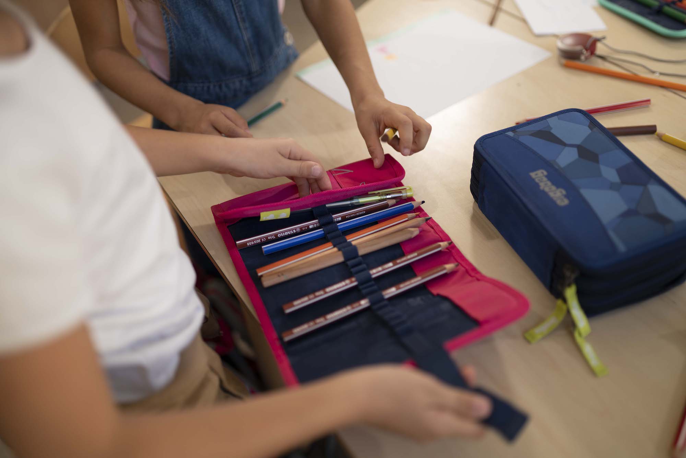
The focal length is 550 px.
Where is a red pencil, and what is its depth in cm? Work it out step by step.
Pixel: (608, 108)
Endpoints: (516, 122), (649, 101)
Size in the image = √((649 - 516)² + (122 - 101)²) = 135 px
Physical size ≈ 15.7 cm
Distance from the camera = focal length · physical size / size in the image = 550 · 15.7 / 135 = 64.0 cm
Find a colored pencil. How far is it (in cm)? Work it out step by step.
Pixel: (365, 302)
Endpoints: (282, 338), (455, 263)
Size in the image = √((455 - 282)² + (338 - 263)²) = 189 px
Physical size ≈ 15.8 cm
Distance from the camera = focal length · physical size / size in the image = 550 · 15.8 / 189 = 46.0 cm
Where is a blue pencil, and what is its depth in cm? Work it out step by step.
Pixel: (340, 226)
Endpoints: (262, 251), (422, 202)
Size in the image = √((422 - 262)² + (251 - 202)²) = 167 px
Physical size ≈ 15.9 cm
Distance from the camera = focal length · physical size / size in the image = 550 · 15.9 / 167 = 52.4 cm
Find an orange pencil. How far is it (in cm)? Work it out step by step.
Pixel: (330, 245)
Endpoints: (258, 272), (417, 213)
Size in the image = √((417 - 258)² + (272 - 213)²) = 170 px
Physical size ≈ 15.5 cm
Distance from the camera = focal length · physical size / size in the image = 550 · 15.5 / 170 = 50.1 cm
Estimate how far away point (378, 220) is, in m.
0.532
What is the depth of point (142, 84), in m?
0.653
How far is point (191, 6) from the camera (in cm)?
64.0
